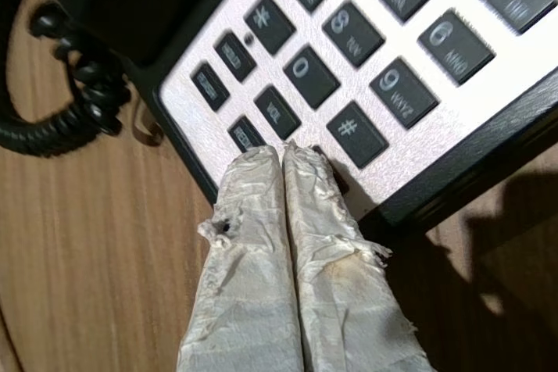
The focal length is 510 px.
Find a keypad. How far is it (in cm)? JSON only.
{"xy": [359, 33], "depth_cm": 12.4}
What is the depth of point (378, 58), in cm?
12.3
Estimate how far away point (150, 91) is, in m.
0.170
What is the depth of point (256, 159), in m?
0.113
